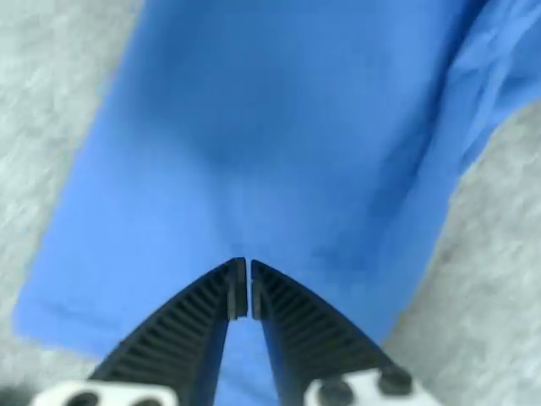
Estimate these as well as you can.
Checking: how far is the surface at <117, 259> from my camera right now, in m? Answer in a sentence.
The distance between the lens and the surface at <117, 259> is 0.178 metres.
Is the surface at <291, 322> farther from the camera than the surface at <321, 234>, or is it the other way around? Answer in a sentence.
Depth comparison of the surface at <291, 322> and the surface at <321, 234>: the farther is the surface at <321, 234>.
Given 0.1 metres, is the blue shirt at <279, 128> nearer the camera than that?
Nope.
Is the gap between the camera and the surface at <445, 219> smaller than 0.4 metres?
Yep.
